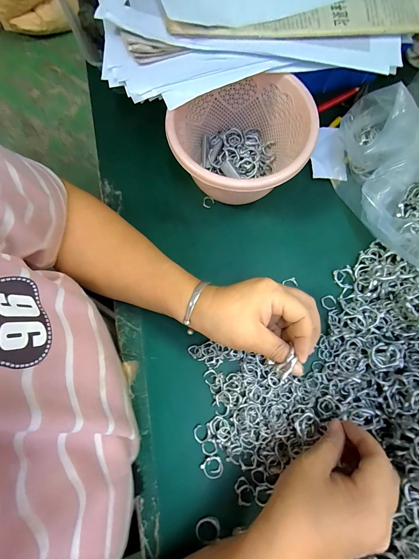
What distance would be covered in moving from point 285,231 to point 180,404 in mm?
237

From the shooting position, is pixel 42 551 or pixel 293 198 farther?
pixel 293 198

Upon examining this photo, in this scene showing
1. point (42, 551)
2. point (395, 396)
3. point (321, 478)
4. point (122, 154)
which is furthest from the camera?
point (122, 154)

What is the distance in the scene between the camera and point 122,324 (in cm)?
30.7

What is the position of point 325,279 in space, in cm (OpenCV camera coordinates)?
(14.0, 0.0, 32.2)

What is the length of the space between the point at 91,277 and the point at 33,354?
10.9cm

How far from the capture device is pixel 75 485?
18.1cm

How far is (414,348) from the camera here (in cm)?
28.7

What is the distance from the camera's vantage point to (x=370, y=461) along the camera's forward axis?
20.3cm

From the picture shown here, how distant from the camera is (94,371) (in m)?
0.209

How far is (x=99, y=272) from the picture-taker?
0.255 metres

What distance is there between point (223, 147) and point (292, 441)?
0.344m

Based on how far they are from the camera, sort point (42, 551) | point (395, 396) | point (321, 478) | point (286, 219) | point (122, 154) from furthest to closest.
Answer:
1. point (122, 154)
2. point (286, 219)
3. point (395, 396)
4. point (321, 478)
5. point (42, 551)

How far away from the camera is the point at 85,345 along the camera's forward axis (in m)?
0.208

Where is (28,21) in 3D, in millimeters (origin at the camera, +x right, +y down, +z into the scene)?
(-981, -1396, 1442)

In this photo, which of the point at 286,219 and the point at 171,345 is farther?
the point at 286,219

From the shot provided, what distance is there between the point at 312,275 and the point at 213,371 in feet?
0.540

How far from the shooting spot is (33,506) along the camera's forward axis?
0.155 metres

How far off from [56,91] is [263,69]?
1.580 meters

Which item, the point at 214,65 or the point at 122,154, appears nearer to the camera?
the point at 214,65

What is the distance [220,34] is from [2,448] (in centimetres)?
38.2

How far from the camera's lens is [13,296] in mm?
166

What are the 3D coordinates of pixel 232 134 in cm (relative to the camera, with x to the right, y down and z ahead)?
(2.9, -18.3, 33.5)
